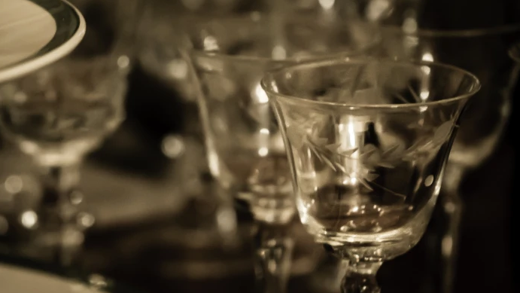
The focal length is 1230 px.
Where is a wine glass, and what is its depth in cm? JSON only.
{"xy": [254, 121], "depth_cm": 55.9}
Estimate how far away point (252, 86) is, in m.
0.547
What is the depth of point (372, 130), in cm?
45.2
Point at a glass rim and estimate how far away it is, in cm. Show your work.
Location: (366, 107)
Endpoints: (260, 83), (480, 87)
Span in the image = √((480 − 260)² + (87 − 83)²) = 220 px
Actual span ≈ 8.3 cm
Depth = focal length × actual span ÷ span in the image = 1230 × 8.3 ÷ 220 = 46.4 cm
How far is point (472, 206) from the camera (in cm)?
79.1
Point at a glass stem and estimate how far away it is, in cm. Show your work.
Location: (61, 213)
Endpoints: (61, 165), (62, 266)
Span in the image = √((62 − 61)² + (266 − 165)²) = 101 px
Actual span ≈ 5.2 cm
Depth = focal length × actual span ÷ span in the image = 1230 × 5.2 ÷ 101 = 63.3 cm
